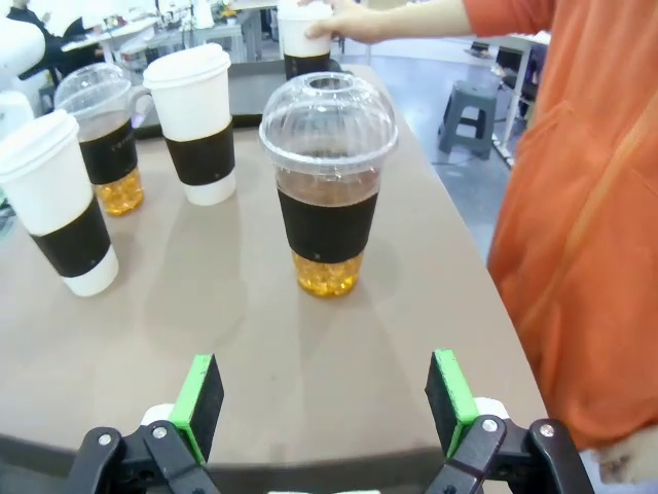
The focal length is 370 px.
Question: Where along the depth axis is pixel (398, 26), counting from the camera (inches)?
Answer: 18.7 inches

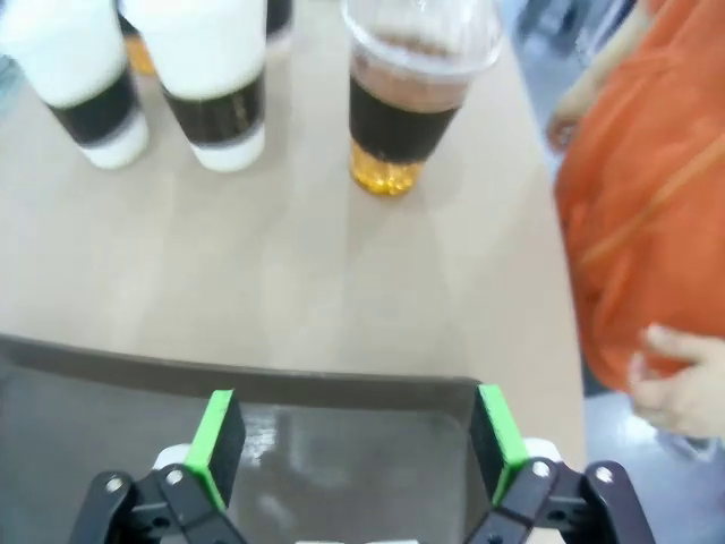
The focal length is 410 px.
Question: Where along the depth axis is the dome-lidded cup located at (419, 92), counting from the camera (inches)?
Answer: 7.9 inches

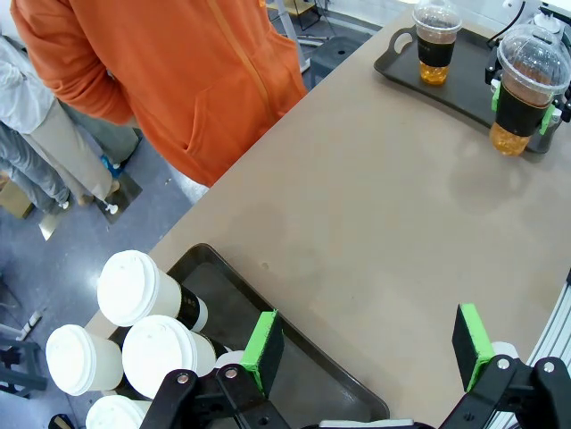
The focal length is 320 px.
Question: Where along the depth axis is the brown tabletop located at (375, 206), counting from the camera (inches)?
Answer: 19.4 inches

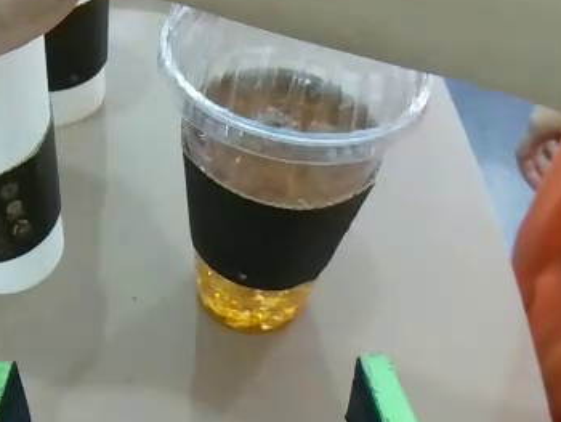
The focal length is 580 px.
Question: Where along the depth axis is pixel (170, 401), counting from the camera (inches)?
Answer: 9.9 inches

